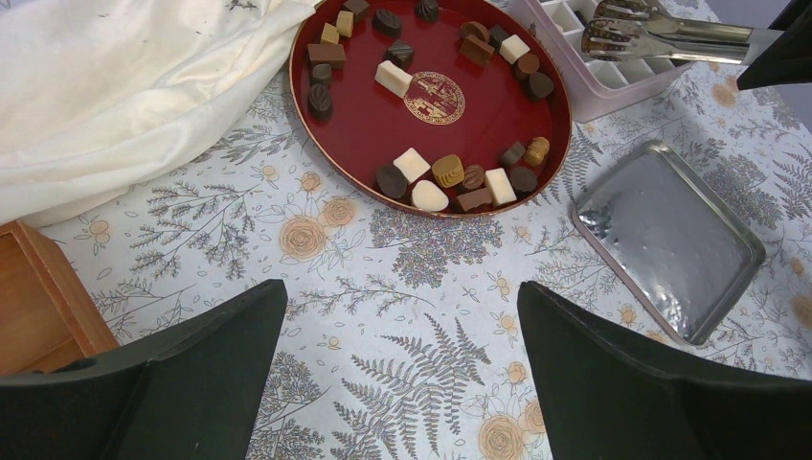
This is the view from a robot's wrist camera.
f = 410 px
Question: To centre the silver metal tray @ (669, 237) in the photo, should the silver metal tray @ (669, 237) be slid left or right, as seen from the camera?
Answer: left

Question: If one arm comes in from the left edge of the photo and another from the right, which arm is nearer to the silver metal tray @ (669, 237), left or right?
Answer: right

